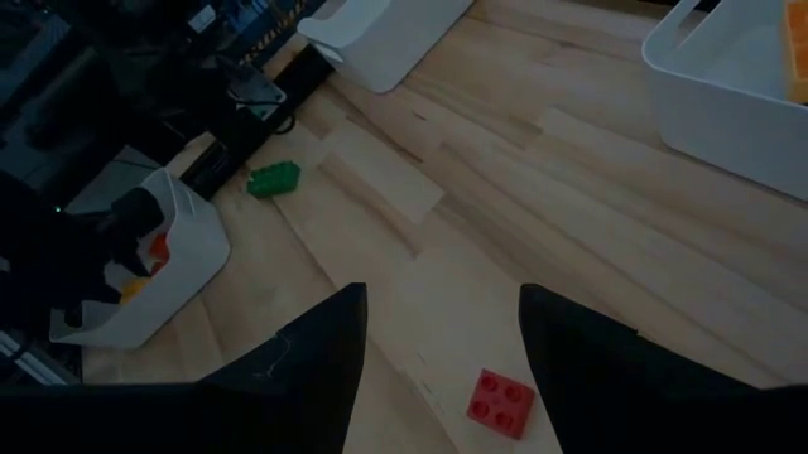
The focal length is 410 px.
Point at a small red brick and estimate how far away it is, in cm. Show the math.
Location: (503, 397)
Edges: (474, 393), (528, 415)
Span in the image = √((528 - 474)² + (415 - 393)²) = 58 px
Real span ≈ 3.5 cm
Depth = focal length · real span / span in the image = 410 · 3.5 / 58 = 24.7 cm
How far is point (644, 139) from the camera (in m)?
0.311
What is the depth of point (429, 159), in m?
0.408
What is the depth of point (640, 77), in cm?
33.8
